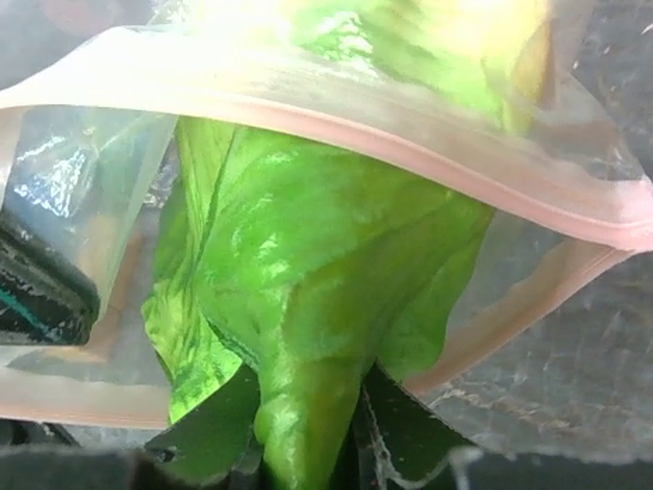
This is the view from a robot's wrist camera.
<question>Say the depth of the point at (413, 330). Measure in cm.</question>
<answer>12.6</answer>
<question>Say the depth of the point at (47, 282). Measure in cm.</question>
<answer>14.0</answer>
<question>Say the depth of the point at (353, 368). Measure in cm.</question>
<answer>9.4</answer>
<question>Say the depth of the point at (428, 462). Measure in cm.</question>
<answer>7.1</answer>
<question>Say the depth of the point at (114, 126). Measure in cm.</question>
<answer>14.1</answer>
